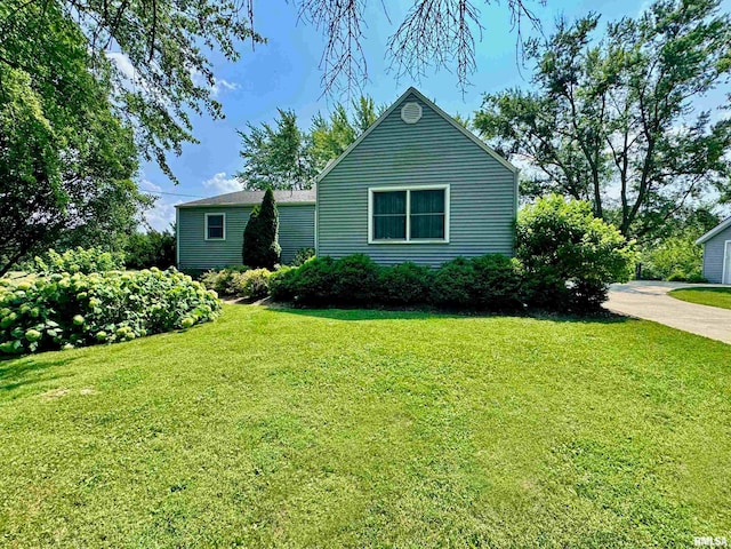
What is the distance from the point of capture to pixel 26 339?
171 inches

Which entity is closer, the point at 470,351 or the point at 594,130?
the point at 470,351

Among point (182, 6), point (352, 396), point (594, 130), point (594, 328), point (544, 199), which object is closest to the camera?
point (352, 396)

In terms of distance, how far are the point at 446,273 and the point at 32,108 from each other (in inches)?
283

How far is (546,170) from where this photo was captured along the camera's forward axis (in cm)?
2041

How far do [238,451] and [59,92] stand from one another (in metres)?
5.25

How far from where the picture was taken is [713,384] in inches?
133

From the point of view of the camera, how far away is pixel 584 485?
79.5 inches

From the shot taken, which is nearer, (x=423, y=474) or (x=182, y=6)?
(x=423, y=474)

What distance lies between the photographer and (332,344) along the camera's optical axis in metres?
4.48

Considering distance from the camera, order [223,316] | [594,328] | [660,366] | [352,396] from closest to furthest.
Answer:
[352,396]
[660,366]
[594,328]
[223,316]

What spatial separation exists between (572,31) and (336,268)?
1970 centimetres

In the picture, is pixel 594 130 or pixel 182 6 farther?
pixel 594 130

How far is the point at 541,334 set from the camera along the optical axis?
5062mm

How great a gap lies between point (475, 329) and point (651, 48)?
2125 centimetres

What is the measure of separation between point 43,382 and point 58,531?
95.4 inches

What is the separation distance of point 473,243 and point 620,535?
7.67 m

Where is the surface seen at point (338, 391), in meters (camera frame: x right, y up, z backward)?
(-0.26, -1.13, -3.18)

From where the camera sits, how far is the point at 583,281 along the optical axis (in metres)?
7.32

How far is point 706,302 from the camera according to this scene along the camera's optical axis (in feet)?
31.5

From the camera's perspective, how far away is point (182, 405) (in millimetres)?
2891

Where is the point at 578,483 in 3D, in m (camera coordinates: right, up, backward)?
(1.32, -1.29, -2.04)

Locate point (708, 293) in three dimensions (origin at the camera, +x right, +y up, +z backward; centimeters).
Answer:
(1219, -67, -1166)
